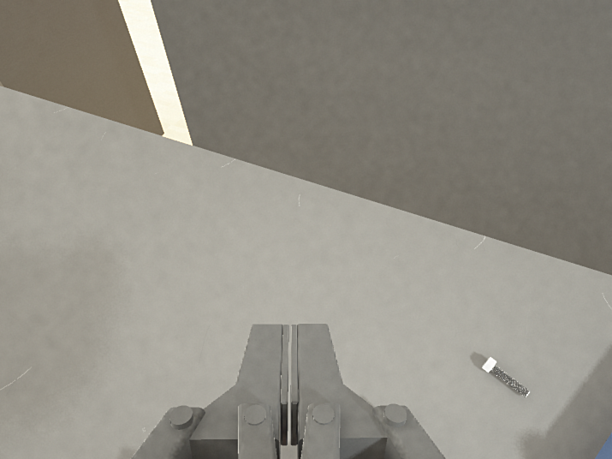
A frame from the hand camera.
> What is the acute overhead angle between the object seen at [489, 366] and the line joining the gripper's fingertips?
approximately 48 degrees
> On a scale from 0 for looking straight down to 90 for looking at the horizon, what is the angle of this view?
approximately 42 degrees
